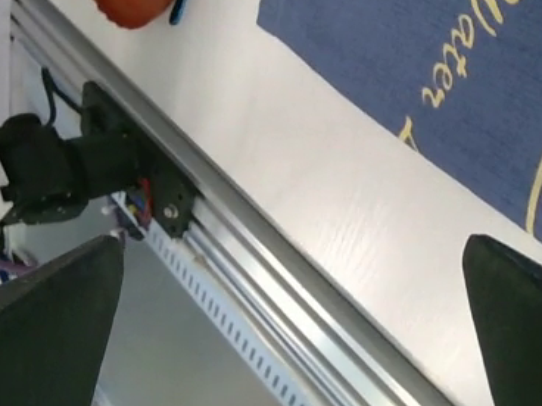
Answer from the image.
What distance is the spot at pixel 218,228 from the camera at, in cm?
52.4
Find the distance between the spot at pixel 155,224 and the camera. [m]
0.606
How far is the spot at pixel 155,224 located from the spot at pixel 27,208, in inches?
5.6
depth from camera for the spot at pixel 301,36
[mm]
376
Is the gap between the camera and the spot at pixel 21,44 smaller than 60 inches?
Yes
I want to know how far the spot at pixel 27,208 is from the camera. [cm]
49.0
